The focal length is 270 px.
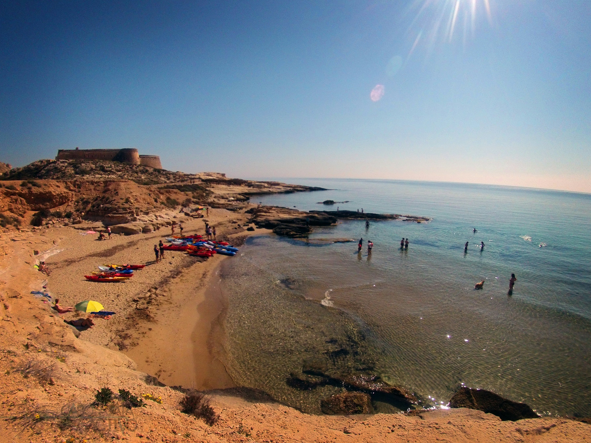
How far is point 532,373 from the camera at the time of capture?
968 centimetres

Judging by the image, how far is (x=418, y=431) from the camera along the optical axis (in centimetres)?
636

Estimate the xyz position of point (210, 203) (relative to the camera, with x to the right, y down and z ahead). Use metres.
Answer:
(-14.72, -3.16, 46.30)

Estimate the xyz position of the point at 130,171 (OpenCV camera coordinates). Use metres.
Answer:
(-31.11, -9.36, 50.49)

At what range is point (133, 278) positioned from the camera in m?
14.8

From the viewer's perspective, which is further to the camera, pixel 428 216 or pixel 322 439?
pixel 428 216

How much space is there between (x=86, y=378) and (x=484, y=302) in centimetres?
1823

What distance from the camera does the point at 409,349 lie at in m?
10.7

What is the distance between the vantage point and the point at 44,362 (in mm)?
5856

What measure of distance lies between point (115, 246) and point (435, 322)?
21495 mm

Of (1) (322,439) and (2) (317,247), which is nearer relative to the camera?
(1) (322,439)

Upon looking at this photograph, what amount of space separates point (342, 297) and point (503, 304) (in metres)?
9.27

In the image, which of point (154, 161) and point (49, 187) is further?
point (154, 161)

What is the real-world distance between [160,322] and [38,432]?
799 centimetres

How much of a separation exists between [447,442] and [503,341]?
798 cm

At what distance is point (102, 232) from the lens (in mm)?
21837

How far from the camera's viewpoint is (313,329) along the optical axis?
1173 centimetres

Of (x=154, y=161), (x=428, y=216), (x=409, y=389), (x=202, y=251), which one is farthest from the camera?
(x=154, y=161)

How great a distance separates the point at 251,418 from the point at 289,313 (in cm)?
671

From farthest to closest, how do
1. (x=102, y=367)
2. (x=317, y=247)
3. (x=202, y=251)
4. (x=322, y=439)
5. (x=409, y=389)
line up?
1. (x=317, y=247)
2. (x=202, y=251)
3. (x=409, y=389)
4. (x=102, y=367)
5. (x=322, y=439)

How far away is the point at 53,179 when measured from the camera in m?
37.7

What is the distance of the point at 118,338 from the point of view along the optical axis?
9.77 m

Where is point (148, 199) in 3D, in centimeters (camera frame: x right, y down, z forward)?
(-1660, -251, 3028)
